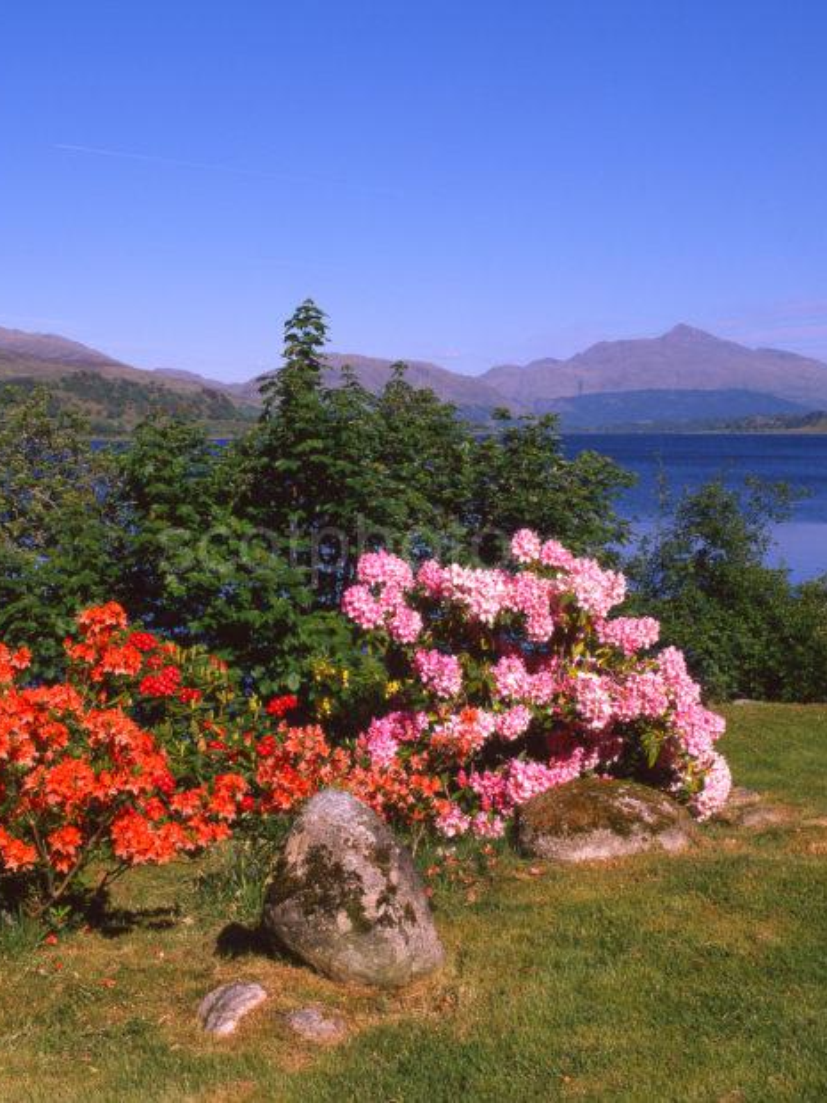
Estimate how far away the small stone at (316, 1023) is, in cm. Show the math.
Opposite edges: (286, 1016), (345, 1036)
True size ≈ 40.8 cm
Size in pixels = √((345 − 286)² + (1036 − 1016)²) = 62 px
Focal length ≈ 1040 px
Distance from the camera = focal length × true size ÷ size in pixels = 1040 × 40.8 ÷ 62 = 684.4 cm
